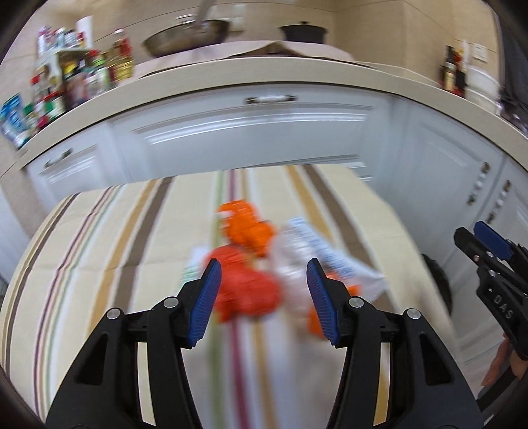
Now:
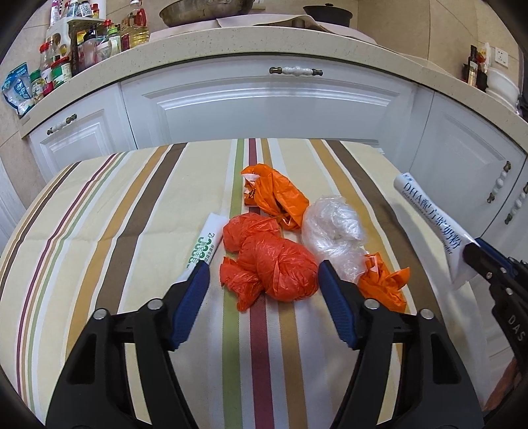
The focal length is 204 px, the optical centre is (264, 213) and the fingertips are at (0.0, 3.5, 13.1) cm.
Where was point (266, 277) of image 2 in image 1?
[238, 299]
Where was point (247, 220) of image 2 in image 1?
[224, 252]
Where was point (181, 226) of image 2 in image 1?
[171, 256]
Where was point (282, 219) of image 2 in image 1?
[252, 250]
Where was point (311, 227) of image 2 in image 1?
[276, 256]
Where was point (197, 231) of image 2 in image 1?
[184, 261]
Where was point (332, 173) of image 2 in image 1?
[303, 198]
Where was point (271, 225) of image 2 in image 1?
[243, 256]
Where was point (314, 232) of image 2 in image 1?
[279, 259]
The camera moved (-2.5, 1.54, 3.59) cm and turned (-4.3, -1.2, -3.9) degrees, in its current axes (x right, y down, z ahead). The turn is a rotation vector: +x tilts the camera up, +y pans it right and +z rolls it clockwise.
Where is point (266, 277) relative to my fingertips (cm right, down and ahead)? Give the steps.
Match in image 1: (238, 299)
Lens distortion: too large to triangulate
Depth by eye ≈ 12.1 cm
Right of the camera ≈ 0.1 cm
Down from the camera ≈ 4.0 cm
Offset = (right, down, depth) − fingertips = (0.1, 4.0, 12.1) − (0.0, 3.5, 13.1) = (0.1, 0.5, -1.0) cm
Between the fingers? yes
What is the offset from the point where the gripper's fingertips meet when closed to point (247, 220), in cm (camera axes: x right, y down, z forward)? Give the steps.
Match in image 1: (224, 252)
Lens distortion: too large to triangulate
Depth by eye ≈ 15.5 cm
Right of the camera = (x − centre x) × depth / focal length = (247 − 264) × 15.5 / 204 = -1.3 cm
Down from the camera = (y − centre y) × depth / focal length = (220 − 213) × 15.5 / 204 = 0.5 cm
Offset = (right, down, depth) − fingertips = (-1.3, 0.5, 15.5) − (0.0, 3.5, 13.1) = (-1.3, -3.0, 2.4) cm
Between the fingers? no
